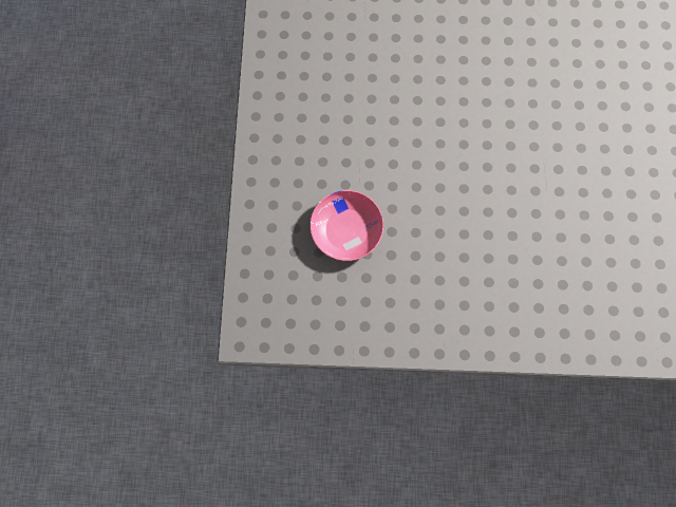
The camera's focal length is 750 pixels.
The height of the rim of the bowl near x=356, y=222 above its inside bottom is 0.020 metres.
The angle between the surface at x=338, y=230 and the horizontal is 0 deg.
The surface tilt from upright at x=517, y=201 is 90 deg.
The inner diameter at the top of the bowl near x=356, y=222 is 0.089 metres.
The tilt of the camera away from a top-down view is 14 deg.
